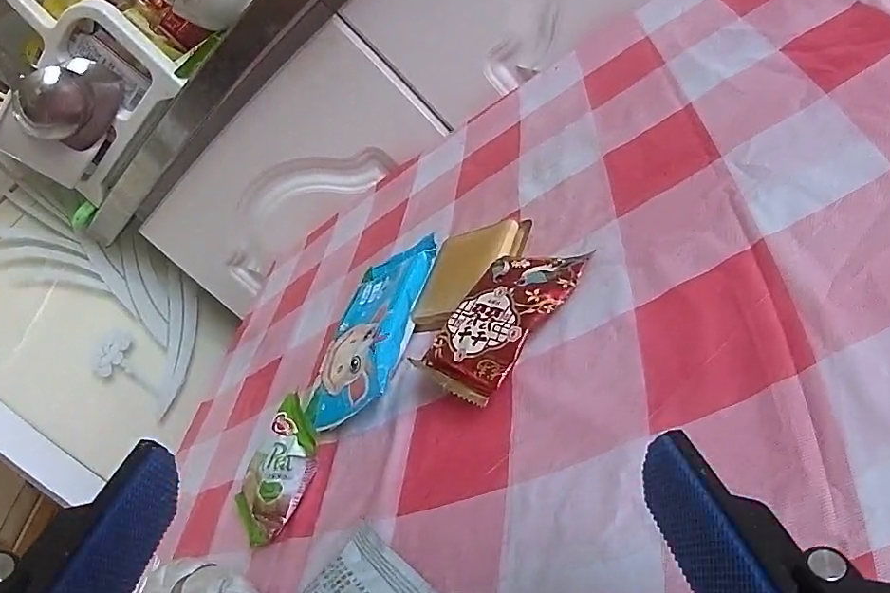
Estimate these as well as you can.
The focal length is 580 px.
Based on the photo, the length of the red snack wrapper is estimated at 0.071 m.
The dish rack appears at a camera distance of 0.505 m.
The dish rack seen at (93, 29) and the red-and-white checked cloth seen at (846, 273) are 0.645 m apart.
